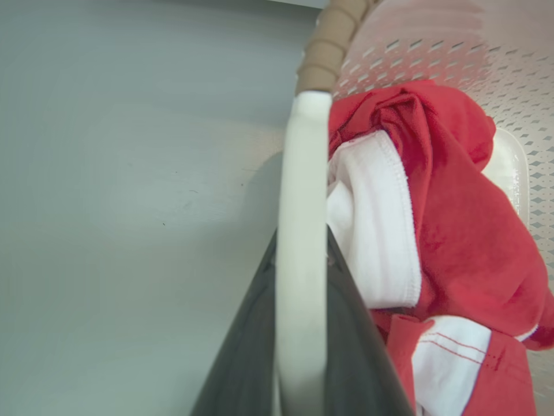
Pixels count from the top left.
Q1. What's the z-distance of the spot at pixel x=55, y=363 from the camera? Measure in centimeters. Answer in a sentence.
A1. In camera coordinates, the spot at pixel x=55, y=363 has a depth of 21cm.

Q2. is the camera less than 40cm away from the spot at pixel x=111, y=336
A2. Yes

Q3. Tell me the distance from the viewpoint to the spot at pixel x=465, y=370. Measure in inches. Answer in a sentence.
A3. The depth of the spot at pixel x=465, y=370 is 4in.

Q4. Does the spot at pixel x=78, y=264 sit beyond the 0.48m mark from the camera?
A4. No

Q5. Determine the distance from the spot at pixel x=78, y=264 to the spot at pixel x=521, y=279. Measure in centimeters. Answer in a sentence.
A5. The real-world distance between the spot at pixel x=78, y=264 and the spot at pixel x=521, y=279 is approximately 28cm.

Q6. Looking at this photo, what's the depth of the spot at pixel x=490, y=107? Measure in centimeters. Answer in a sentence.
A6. From the lens, the spot at pixel x=490, y=107 is about 22cm away.

